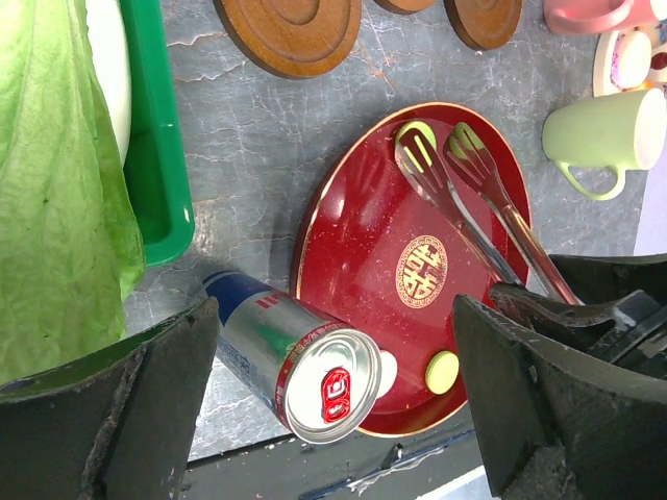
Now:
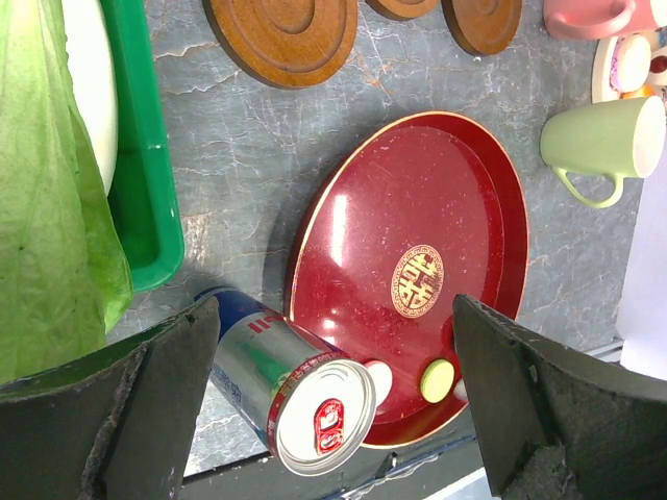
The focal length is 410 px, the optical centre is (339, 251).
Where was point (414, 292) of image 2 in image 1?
[418, 282]
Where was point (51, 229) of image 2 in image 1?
[73, 186]
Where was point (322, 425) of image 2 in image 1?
[329, 394]
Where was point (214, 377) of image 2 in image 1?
[222, 353]
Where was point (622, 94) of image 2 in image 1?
[624, 89]
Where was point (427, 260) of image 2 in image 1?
[431, 251]
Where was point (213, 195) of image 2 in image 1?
[221, 181]
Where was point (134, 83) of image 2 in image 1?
[148, 64]
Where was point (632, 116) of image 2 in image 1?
[632, 108]
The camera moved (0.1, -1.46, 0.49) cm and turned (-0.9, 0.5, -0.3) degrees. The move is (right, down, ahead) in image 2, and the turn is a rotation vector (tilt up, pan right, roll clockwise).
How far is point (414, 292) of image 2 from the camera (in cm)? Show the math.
Match in image 1: (418, 282)
Lens distortion: small
With the camera's turn undone = (418, 282) rotated by (0.9, -0.5, 0.3) degrees = (414, 276)
Disparity in y = 276 - 292 = -16 px
Pixels from centre = 276 - 251 = 25 px
Depth = (focal length × move down - pixels from centre × move ahead) / disparity = (410 × (-1.46) - 25 × 0.49) / (-16) = (-598.6 - 12.25) / (-16) = -610.85 / (-16) = 38.2 cm
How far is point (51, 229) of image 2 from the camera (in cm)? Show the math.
Match in image 1: (73, 186)
Lens distortion: small
With the camera's turn undone = (73, 186) rotated by (0.9, -0.5, 0.3) degrees = (68, 178)
Disparity in y = 178 - 229 = -51 px
Pixels from centre = 178 - 251 = -73 px
Depth = (focal length × move down - pixels from centre × move ahead) / disparity = (410 × (-1.46) - (-73) × 0.49) / (-51) = (-598.6 - (-35.77)) / (-51) = -562.83 / (-51) = 11.0 cm
